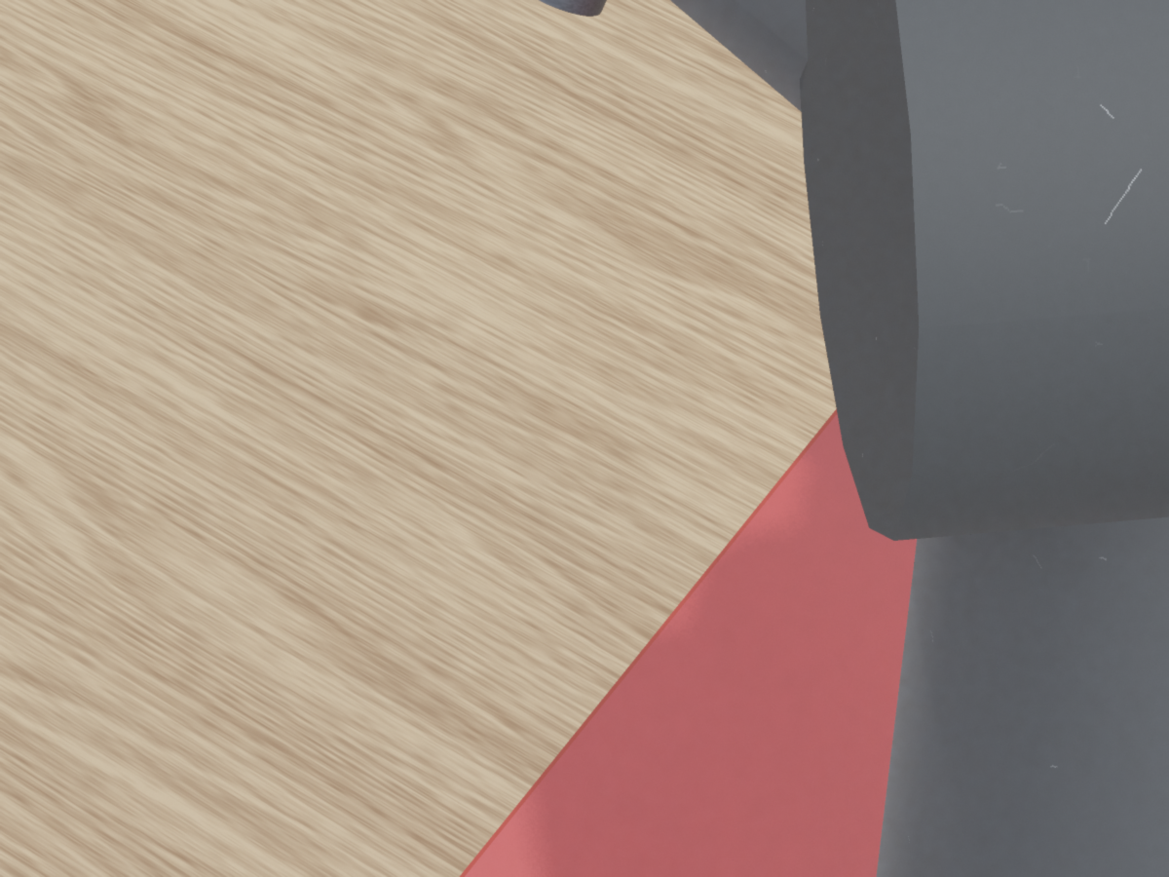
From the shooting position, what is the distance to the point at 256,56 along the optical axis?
207.3cm

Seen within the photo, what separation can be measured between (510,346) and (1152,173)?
1.529 m

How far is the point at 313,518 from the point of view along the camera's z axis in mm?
1878

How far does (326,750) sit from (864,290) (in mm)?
1348

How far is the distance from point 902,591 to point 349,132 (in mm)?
1011

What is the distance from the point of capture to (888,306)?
0.446m

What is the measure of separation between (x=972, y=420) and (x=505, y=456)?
147.0 cm

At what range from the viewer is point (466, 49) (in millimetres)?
2075

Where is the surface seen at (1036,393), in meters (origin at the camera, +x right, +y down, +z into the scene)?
(0.055, -0.005, 0.431)

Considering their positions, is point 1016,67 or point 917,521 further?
point 917,521

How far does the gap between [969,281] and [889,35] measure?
0.031 metres

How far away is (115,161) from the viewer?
6.645 feet

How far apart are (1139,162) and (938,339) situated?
3.1 cm

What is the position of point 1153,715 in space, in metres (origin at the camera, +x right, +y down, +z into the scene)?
(0.083, 0.040, 0.518)

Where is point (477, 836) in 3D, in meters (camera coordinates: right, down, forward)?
(-0.053, 0.197, 1.763)

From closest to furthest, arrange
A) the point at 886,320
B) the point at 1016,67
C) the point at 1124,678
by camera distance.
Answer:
1. the point at 1016,67
2. the point at 886,320
3. the point at 1124,678

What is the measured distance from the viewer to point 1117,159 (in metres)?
0.419

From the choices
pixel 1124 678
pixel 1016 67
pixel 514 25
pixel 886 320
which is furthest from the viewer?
pixel 514 25

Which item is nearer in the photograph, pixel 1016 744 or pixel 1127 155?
pixel 1127 155

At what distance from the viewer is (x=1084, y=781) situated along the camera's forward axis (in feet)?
1.770

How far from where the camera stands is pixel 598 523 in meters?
1.875

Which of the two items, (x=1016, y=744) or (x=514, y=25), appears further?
(x=514, y=25)

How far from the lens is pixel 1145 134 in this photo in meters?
0.419
